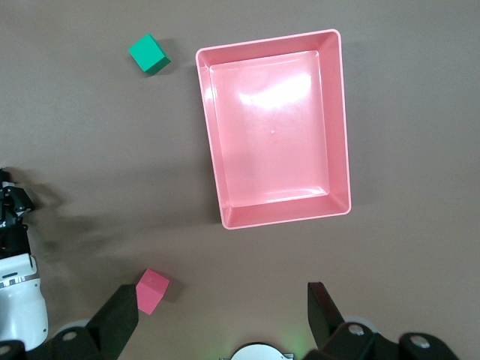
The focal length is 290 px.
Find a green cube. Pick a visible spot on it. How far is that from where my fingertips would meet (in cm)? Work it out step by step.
Where the fingertips would meet: at (222, 286), depth ~ 16.4 cm
Green cube: at (147, 52), depth ~ 52.7 cm
Forward = object depth - fingertip depth = 52.7 - 16.4 = 36.3 cm
Right of the fingertips ~ -16.2 cm
Down from the fingertips ~ -29.4 cm
Distance = sqrt(forward**2 + right**2 + down**2) = sqrt(36.3**2 + (-16.2)**2 + (-29.4)**2) = 49.4 cm
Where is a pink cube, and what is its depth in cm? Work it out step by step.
Position in the image: (152, 285)
Edge pixels: (137, 284), (160, 298)
Size in the image = sqrt((160 - 137)**2 + (298 - 284)**2) = 27 px
True size ~ 5.8 cm
Distance from the camera = focal length * true size / size in the image = 290 * 5.8 / 27 = 62.3 cm
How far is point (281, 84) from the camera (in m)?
0.579
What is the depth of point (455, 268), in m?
0.668
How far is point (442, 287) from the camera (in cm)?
68.0
